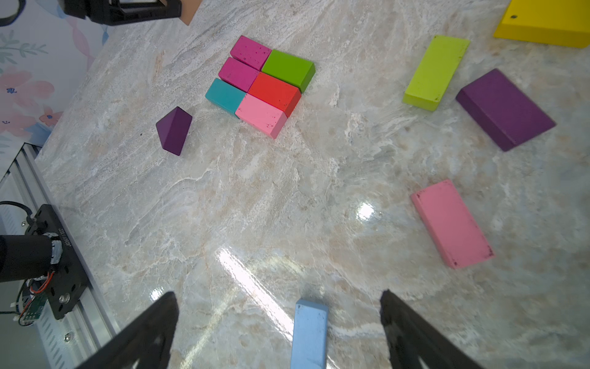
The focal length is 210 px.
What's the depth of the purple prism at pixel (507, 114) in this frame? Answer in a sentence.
Measured from the camera, the purple prism at pixel (507, 114) is 16.4 cm away.

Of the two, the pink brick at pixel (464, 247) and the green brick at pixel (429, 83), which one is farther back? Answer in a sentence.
Given the pink brick at pixel (464, 247) and the green brick at pixel (429, 83), the farther one from the lens is the green brick.

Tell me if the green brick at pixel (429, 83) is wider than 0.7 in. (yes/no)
Yes

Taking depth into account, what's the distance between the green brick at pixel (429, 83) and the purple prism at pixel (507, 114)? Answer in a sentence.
Between the green brick at pixel (429, 83) and the purple prism at pixel (507, 114), the distance is 6.1 cm.

